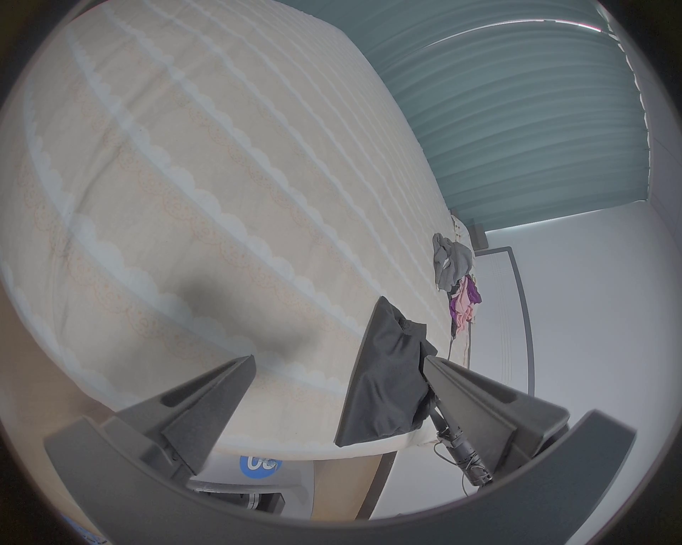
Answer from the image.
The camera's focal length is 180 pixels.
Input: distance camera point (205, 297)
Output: about 11.3 cm
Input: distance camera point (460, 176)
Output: about 130.3 cm
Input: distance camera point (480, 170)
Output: about 118.3 cm
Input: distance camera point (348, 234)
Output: about 24.9 cm
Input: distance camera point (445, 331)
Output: about 60.9 cm
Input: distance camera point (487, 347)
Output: about 97.4 cm
